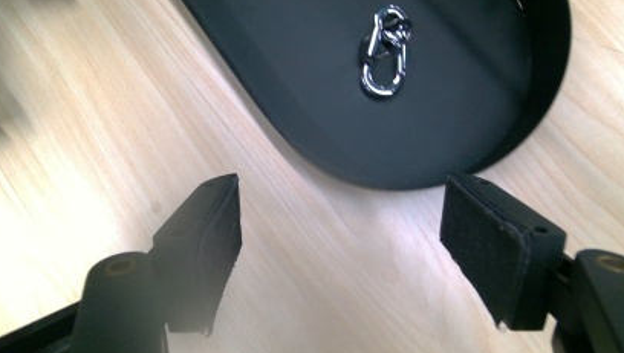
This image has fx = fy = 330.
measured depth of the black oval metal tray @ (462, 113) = 18.1 cm.
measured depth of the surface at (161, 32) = 19.7 cm.
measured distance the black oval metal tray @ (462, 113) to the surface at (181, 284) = 16.7 cm.
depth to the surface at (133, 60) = 19.7 cm.
